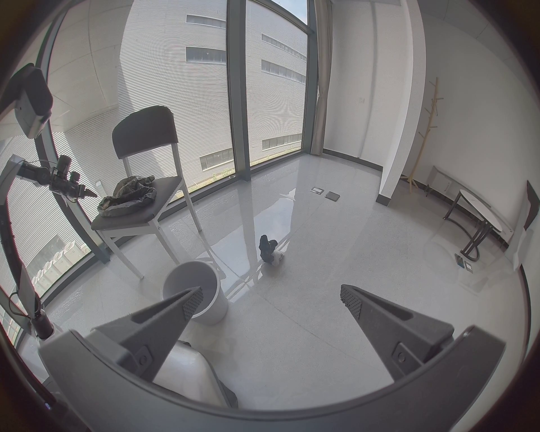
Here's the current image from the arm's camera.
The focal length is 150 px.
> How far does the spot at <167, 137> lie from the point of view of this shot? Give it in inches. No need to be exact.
22
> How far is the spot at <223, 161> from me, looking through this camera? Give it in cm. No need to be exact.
141
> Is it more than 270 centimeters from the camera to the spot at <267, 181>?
No.
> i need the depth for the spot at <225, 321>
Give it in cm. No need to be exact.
55
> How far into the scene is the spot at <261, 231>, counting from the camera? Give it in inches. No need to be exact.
39
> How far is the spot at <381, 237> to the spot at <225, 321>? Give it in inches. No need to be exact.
45
